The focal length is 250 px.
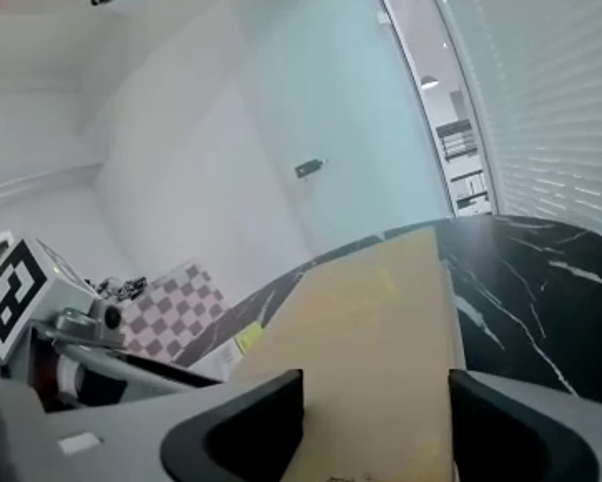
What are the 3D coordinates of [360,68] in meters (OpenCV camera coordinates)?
(0.311, -1.100, 1.398)

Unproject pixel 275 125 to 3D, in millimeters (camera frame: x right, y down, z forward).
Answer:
(-202, -784, 1693)

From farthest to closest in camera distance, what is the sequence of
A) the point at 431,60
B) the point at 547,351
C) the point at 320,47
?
1. the point at 431,60
2. the point at 320,47
3. the point at 547,351

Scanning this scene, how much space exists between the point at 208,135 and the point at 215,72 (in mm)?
466

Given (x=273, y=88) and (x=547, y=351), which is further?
(x=273, y=88)

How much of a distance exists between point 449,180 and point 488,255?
1.360 meters

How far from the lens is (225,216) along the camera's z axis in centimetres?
206.0

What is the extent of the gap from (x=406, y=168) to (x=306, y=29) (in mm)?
1161

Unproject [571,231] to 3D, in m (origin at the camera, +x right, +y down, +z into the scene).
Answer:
(0.391, -0.018, 0.231)

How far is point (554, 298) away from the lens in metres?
0.168

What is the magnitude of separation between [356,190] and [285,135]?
2.023ft

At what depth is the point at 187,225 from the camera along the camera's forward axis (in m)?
2.215

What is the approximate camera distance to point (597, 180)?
193 millimetres

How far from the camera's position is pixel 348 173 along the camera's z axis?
162.7 cm

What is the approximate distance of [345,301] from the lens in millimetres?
163

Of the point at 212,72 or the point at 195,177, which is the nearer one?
the point at 212,72

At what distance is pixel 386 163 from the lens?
152.3 cm

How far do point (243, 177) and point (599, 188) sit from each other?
1940mm

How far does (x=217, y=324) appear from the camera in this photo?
59.6cm

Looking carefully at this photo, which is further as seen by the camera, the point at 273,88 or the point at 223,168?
the point at 223,168

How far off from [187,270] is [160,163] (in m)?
1.149

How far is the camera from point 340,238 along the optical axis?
5.885 feet

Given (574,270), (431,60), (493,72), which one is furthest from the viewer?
(431,60)
